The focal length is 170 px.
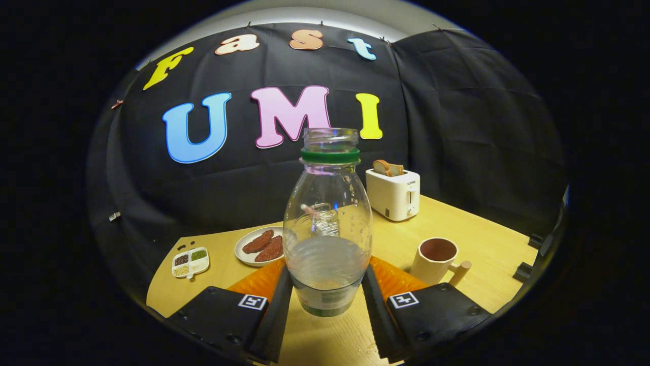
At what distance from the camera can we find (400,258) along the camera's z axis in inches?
13.18

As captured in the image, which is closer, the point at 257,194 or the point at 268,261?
the point at 268,261

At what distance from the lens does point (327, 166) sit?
3.38 inches

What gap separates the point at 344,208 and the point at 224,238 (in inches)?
24.31

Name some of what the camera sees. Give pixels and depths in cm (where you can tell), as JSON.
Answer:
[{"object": "white square marker", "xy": [252, 301], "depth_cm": 6.2}, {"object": "clear plastic bottle", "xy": [327, 223]}]

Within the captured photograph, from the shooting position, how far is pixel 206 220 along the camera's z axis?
1.770 ft

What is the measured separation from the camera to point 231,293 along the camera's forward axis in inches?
2.55

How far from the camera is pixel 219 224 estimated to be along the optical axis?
0.566 metres

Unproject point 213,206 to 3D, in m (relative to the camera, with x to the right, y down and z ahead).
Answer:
(-0.460, 0.076, 0.540)

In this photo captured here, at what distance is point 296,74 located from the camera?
0.578 meters

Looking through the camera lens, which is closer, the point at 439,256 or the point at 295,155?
the point at 439,256

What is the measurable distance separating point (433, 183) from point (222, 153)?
1.223 m

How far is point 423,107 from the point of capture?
87.0cm

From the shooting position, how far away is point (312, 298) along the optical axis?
0.336 feet

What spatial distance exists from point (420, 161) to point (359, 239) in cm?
113.7

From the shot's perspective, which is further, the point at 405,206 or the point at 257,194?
the point at 257,194

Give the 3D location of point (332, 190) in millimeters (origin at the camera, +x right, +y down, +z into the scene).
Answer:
(2, 0, 87)

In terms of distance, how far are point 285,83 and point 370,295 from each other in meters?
0.812
